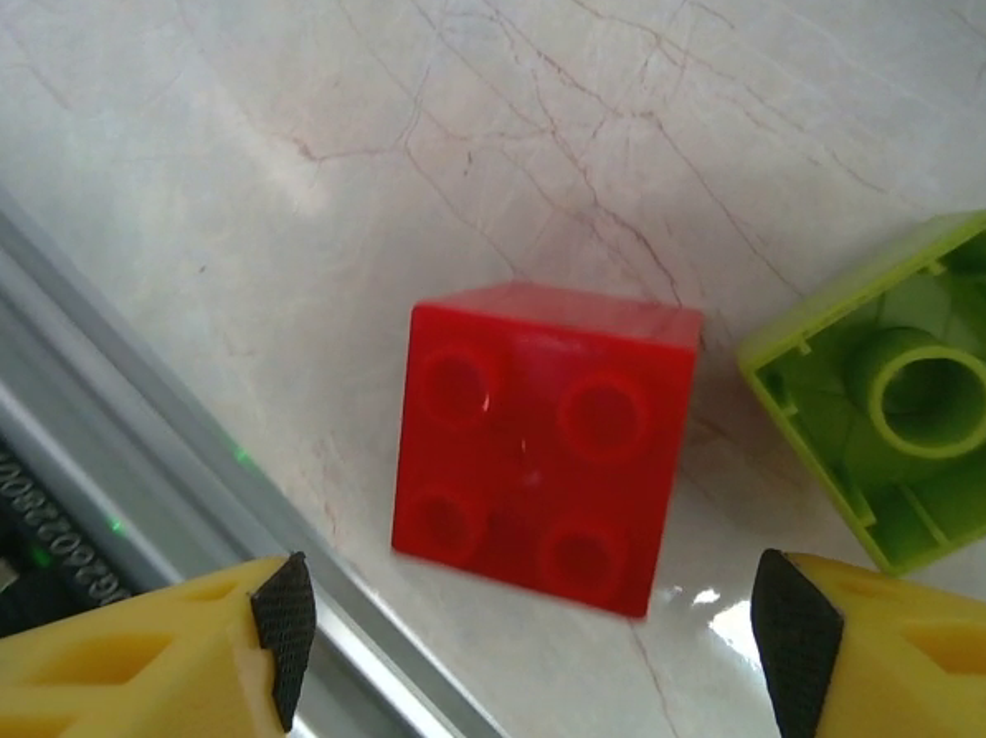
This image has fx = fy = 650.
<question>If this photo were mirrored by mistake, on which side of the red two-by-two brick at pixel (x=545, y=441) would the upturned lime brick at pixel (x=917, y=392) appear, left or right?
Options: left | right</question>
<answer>left</answer>
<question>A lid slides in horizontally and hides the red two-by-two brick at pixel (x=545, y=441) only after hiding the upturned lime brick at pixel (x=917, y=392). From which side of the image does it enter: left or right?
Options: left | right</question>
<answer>right</answer>
